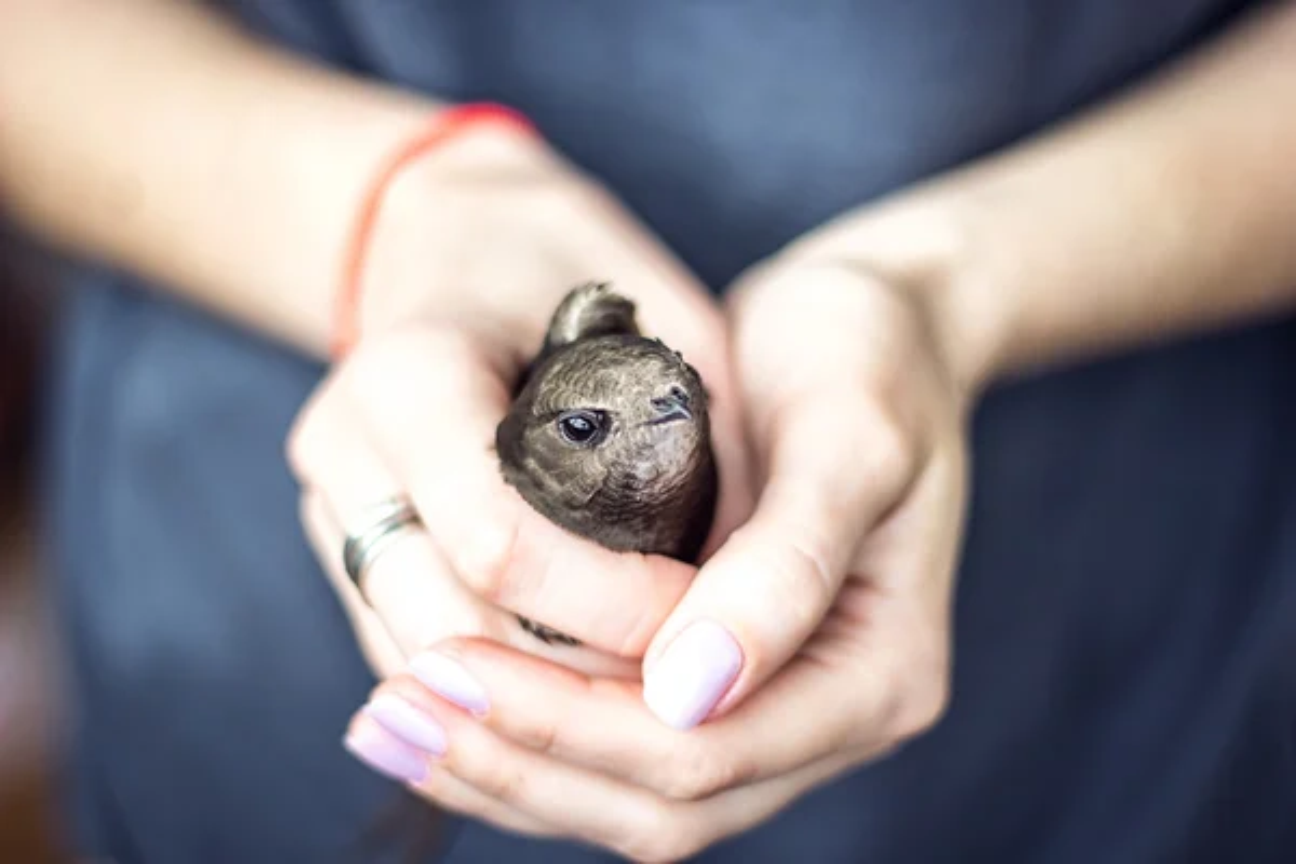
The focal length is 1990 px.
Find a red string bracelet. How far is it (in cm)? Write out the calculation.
Position in the image: (379, 193)
Opposite edges: (333, 357), (476, 102)
Span in pixels = √((476 − 333)² + (357 − 102)²) = 292 px
Physical span ≈ 5.6 cm
Depth = focal length × physical span / span in pixels = 1990 × 5.6 / 292 = 38.2 cm
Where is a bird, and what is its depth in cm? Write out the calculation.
Position in the image: (599, 459)
Opposite edges: (417, 860), (633, 303)
Span in pixels = √((633 − 417)² + (860 − 303)²) = 597 px
Physical span ≈ 9.6 cm
Depth = focal length × physical span / span in pixels = 1990 × 9.6 / 597 = 32.0 cm
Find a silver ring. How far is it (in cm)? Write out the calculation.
Position in the image: (376, 536)
Opposite edges: (346, 573), (407, 502)
Span in pixels = √((407 − 346)² + (573 − 502)²) = 94 px
Physical span ≈ 1.6 cm
Depth = focal length × physical span / span in pixels = 1990 × 1.6 / 94 = 33.9 cm
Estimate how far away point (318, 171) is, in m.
0.388
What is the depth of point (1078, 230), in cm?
39.0
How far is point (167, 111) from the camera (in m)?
0.403
